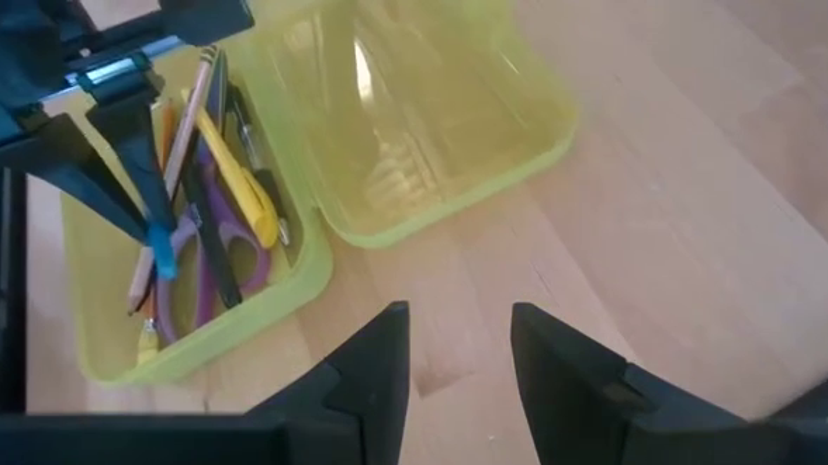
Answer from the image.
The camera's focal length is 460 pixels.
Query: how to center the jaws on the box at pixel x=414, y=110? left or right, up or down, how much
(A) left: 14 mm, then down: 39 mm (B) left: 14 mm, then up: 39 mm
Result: B
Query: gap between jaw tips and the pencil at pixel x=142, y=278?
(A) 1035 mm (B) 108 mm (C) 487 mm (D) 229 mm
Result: D
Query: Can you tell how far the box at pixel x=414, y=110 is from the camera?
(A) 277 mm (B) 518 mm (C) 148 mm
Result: A
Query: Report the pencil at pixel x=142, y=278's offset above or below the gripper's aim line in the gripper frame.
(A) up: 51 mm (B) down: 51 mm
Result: B
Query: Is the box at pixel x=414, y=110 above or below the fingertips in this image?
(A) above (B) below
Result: A
